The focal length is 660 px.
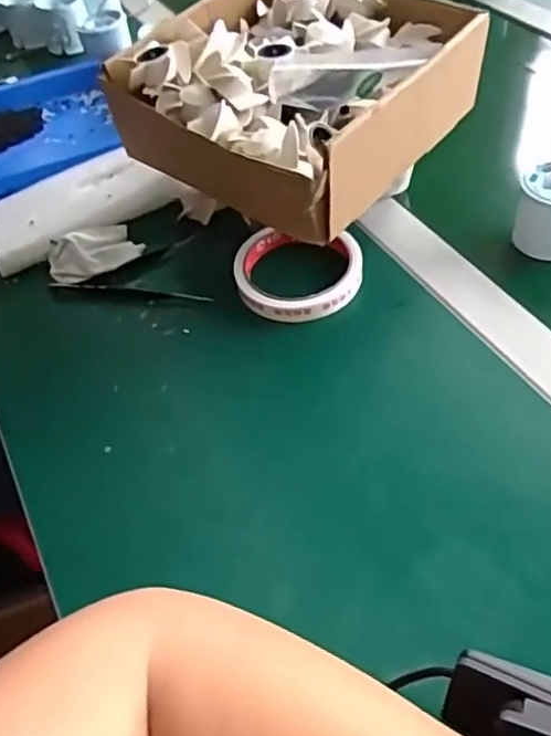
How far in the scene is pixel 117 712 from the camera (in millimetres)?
239

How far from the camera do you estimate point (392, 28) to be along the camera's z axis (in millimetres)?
471

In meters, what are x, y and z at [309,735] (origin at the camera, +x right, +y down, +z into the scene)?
(0.012, 0.130, 0.238)

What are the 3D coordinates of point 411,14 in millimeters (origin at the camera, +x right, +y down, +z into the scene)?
(98, -256, 469)

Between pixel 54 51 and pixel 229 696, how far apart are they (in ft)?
2.436

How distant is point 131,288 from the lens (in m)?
0.495

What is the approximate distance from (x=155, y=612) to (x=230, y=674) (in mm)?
43

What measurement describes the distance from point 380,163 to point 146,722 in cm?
32.4

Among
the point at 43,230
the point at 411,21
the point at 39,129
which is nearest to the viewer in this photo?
the point at 411,21

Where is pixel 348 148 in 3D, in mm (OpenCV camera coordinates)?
(41, -124, 367)

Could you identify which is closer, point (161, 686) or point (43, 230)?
point (161, 686)

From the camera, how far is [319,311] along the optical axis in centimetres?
45.5

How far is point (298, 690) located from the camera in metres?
0.250

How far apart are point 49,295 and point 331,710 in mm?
371

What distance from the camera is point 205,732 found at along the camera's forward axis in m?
0.239

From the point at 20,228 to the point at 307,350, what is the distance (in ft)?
0.849

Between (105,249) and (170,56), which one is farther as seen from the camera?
(105,249)

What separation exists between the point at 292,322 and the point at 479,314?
0.416 ft

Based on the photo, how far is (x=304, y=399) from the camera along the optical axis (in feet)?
1.404

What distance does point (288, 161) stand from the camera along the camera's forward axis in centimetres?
39.5

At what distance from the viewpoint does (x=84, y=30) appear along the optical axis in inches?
27.01

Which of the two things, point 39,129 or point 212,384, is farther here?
point 39,129

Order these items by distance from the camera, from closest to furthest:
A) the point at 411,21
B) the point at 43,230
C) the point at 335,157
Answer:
the point at 335,157
the point at 411,21
the point at 43,230
